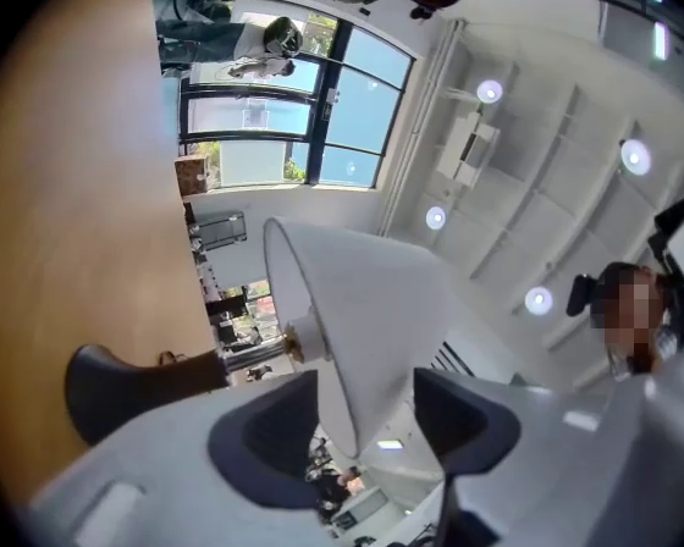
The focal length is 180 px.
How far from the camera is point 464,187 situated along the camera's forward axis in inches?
148.75

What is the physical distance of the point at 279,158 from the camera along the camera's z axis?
318.4 centimetres

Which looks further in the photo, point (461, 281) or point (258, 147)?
point (461, 281)

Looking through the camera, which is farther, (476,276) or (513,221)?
(476,276)

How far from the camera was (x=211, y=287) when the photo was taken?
3.688 meters

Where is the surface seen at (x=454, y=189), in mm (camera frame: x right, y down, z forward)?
(2812, -2170, 3943)

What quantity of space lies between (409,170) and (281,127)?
2.940 metres

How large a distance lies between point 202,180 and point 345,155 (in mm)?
2864

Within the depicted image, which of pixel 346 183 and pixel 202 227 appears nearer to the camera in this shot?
pixel 202 227

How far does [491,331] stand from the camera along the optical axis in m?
3.176

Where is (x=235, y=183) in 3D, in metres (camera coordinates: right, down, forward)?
(-2.023, -1.689, 3.069)

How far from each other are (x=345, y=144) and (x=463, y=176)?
8.682 ft

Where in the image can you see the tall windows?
[354,105]

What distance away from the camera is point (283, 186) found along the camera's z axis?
345.9cm

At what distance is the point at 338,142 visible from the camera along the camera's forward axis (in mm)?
3463

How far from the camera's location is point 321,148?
3377mm

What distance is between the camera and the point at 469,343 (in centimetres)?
289.8

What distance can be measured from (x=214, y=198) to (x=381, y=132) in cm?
381.4
